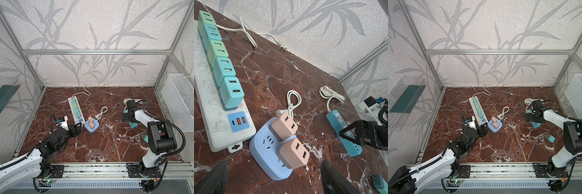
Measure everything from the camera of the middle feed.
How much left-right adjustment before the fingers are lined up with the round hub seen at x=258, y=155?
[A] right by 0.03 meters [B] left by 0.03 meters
[B] left by 0.03 meters
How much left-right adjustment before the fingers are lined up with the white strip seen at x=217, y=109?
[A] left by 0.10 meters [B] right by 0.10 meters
[A] left by 0.10 meters
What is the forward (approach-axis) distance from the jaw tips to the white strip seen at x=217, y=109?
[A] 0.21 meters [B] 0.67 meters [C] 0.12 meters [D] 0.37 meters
[C] 0.12 meters
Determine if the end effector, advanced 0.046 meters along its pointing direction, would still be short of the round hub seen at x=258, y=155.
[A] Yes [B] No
[A] Yes
